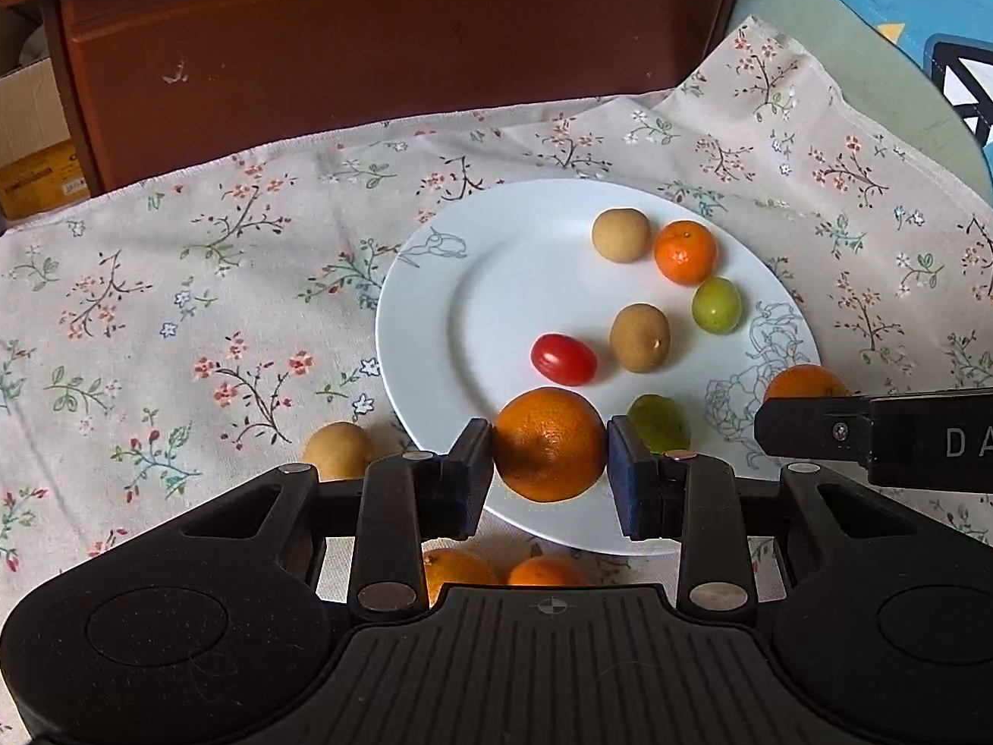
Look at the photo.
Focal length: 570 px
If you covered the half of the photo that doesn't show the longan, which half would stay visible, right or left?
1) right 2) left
2)
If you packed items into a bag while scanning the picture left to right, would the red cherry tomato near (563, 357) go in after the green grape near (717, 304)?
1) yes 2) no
2)
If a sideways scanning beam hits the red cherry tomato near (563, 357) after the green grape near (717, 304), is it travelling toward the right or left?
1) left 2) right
1)
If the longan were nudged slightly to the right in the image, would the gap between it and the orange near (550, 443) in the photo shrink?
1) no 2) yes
2)
